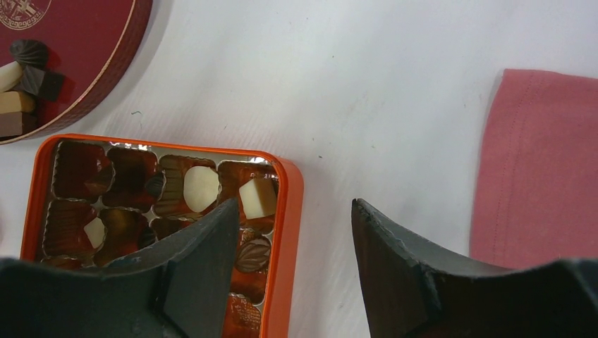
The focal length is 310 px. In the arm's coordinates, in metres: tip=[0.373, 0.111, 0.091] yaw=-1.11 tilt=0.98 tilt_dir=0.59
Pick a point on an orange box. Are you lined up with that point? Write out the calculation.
Orange box: pixel (275, 306)
Where the gripper would land if it went straight down: (315, 201)
Gap right in the image ≈ -0.020 m
Gap up in the image ≈ -0.065 m
Image right, in the arm's axes = (cos(yaw), sin(yaw)) = (cos(-1.11), sin(-1.11)) = (0.445, -0.896)
Image up, in the arm's axes = (-sin(yaw), cos(yaw)) = (0.896, 0.445)
Move = gap right · image right + gap up · image up = -0.020 · (0.445, -0.896) + (-0.065) · (0.896, 0.445) = (-0.067, -0.011) m
Goal = tip + move = (0.373, 0.111) + (-0.067, -0.011) = (0.306, 0.100) m
Length of the move = √((-0.067)² + (-0.011)²) = 0.068 m
Lined up (within 0.02 m)? 0.068 ≥ 0.02, so no
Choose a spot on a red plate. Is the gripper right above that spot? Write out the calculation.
Red plate: pixel (90, 31)
Where the gripper would land if it went straight down: (315, 201)
Gap right in the image ≈ -0.206 m
Gap up in the image ≈ 0.152 m
Image right, in the arm's axes = (cos(yaw), sin(yaw)) = (cos(-1.11), sin(-1.11)) = (0.445, -0.896)
Image up, in the arm's axes = (-sin(yaw), cos(yaw)) = (0.896, 0.445)
Move = gap right · image right + gap up · image up = -0.206 · (0.445, -0.896) + 0.152 · (0.896, 0.445) = (0.045, 0.252) m
Goal = tip + move = (0.373, 0.111) + (0.045, 0.252) = (0.418, 0.363) m
Length of the move = √(0.045² + 0.252²) = 0.256 m
Lined up (within 0.02 m)? 0.256 ≥ 0.02, so no
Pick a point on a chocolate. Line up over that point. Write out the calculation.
Chocolate: pixel (29, 53)
Where the gripper would land if it went straight down: (315, 201)
Gap right in the image ≈ -0.257 m
Gap up in the image ≈ 0.131 m
Image right, in the arm's axes = (cos(yaw), sin(yaw)) = (cos(-1.11), sin(-1.11)) = (0.445, -0.896)
Image up, in the arm's axes = (-sin(yaw), cos(yaw)) = (0.896, 0.445)
Move = gap right · image right + gap up · image up = -0.257 · (0.445, -0.896) + 0.131 · (0.896, 0.445) = (0.003, 0.289) m
Goal = tip + move = (0.373, 0.111) + (0.003, 0.289) = (0.376, 0.400) m
Length of the move = √(0.003² + 0.289²) = 0.289 m
Lined up before the move (within 0.02 m)? 0.289 ≥ 0.02, so no
